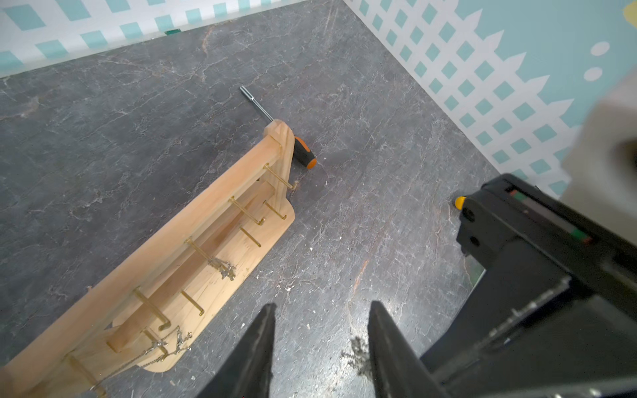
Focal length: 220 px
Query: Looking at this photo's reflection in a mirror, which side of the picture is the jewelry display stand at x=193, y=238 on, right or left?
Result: Right.
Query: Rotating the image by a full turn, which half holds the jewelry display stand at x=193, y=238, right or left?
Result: Left.
